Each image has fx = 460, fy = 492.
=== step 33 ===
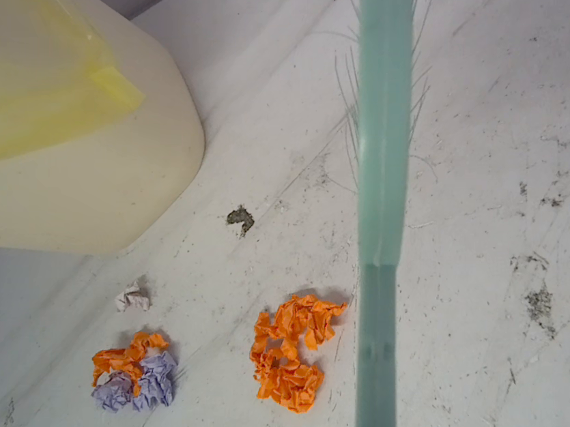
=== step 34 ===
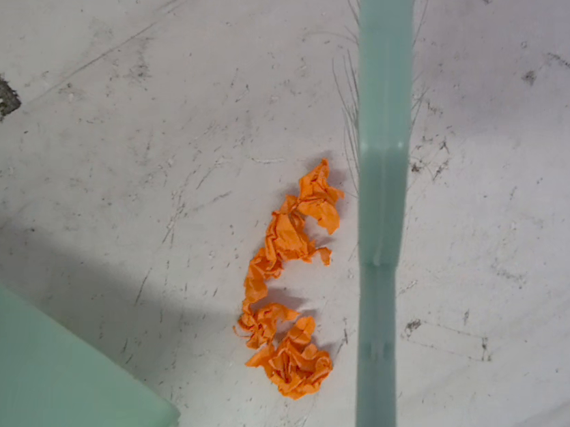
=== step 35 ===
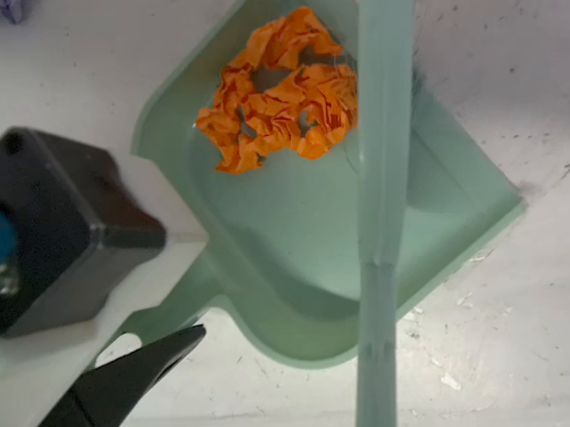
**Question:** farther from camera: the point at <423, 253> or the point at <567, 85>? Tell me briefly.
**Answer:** It would be the point at <423, 253>.

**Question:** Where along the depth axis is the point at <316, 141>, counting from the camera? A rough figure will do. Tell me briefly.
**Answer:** 204 millimetres.

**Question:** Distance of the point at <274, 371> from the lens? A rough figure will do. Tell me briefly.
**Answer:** The point at <274, 371> sits about 250 millimetres away.

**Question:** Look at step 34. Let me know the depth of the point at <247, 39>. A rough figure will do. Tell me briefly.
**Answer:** It's roughly 291 millimetres from the lens.

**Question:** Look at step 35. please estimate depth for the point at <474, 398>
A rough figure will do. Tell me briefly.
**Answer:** It's roughly 204 millimetres from the lens.

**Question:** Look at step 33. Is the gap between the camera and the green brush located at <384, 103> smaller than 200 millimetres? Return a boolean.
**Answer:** True

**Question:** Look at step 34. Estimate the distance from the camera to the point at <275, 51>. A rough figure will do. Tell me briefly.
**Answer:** Around 287 millimetres.

